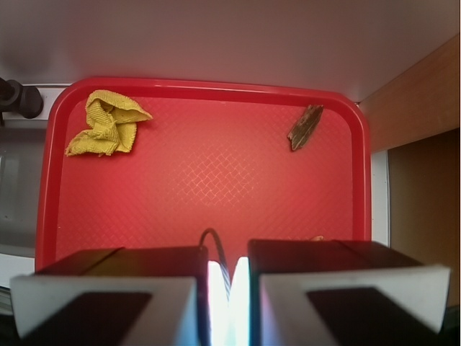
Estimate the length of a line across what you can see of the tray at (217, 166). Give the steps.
Actual size ≈ 42.0 cm
Edge pixels: (42, 173), (370, 179)
Size in pixels = √((370 − 42)² + (179 − 173)²) = 328 px
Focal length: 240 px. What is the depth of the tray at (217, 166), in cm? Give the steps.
Depth = focal length × actual size ÷ size in pixels = 240 × 42.0 ÷ 328 = 30.7 cm
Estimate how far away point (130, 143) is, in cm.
28.8
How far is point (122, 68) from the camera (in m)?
0.287
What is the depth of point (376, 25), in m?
0.196
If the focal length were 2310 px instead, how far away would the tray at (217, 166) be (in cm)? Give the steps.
Depth = focal length × actual size ÷ size in pixels = 2310 × 42.0 ÷ 328 = 295.8 cm
